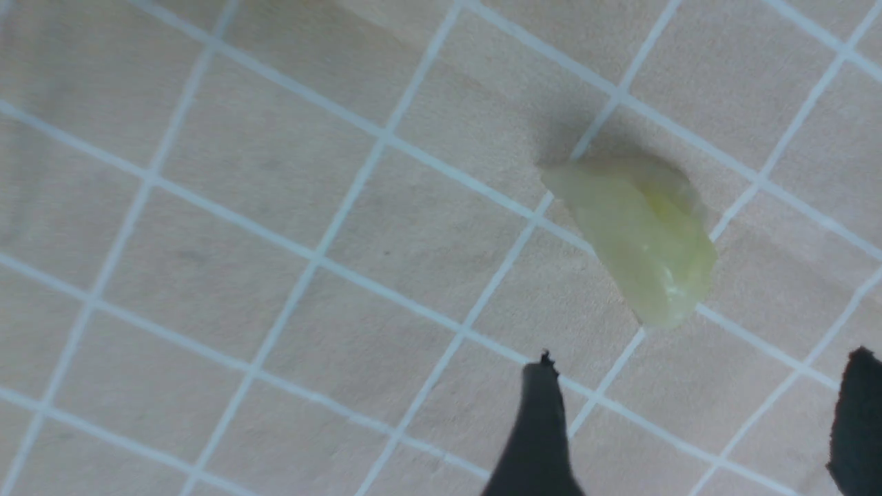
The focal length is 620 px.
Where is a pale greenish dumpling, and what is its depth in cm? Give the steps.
Pixel: (637, 235)
Endpoints: (599, 157), (699, 302)
Size in the image = sqrt((699 - 599)^2 + (302 - 157)^2) = 176 px
True size ≈ 5.2 cm
Distance = focal length * true size / size in the image = 620 * 5.2 / 176 = 18.3 cm
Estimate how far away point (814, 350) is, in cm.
19.7
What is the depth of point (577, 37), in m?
0.166
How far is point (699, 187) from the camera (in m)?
0.179
